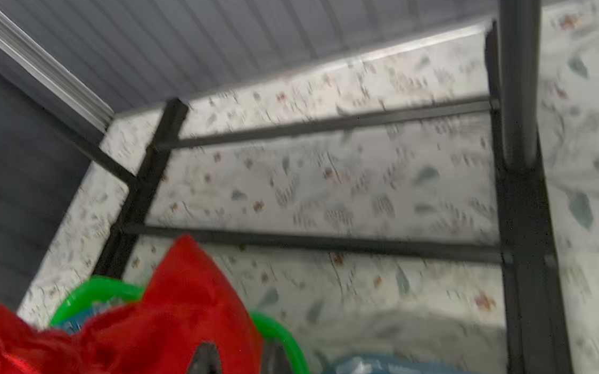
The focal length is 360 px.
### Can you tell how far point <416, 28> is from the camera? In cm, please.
55.9 cm

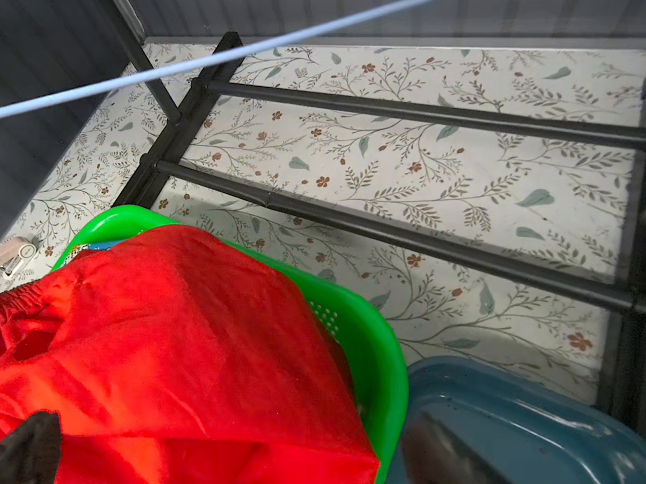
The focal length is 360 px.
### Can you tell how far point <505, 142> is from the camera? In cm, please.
45.8 cm

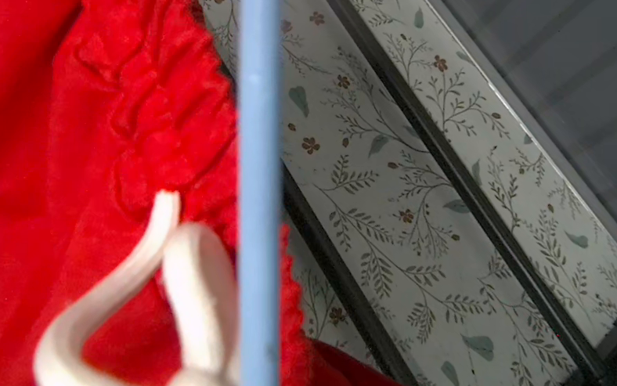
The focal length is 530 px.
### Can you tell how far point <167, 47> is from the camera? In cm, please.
9.1 cm

